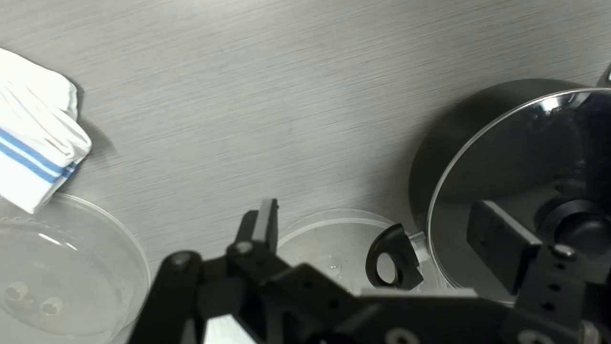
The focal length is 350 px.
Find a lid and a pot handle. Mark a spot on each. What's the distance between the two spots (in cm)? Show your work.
Lid: pixel (531, 165), depth ≈ 33.1 cm
Pot handle: pixel (391, 244), depth ≈ 36.5 cm
Difference across the image ≈ 14.8 cm
Depth difference = 36.5 − 33.1 = 3.4 cm
Straight-line distance = √(difference across the image² + depth difference²) = √(14.8² + 3.4²) = 15.2 cm
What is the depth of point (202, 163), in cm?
44.1
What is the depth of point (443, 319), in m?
0.09
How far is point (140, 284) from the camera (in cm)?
50.9
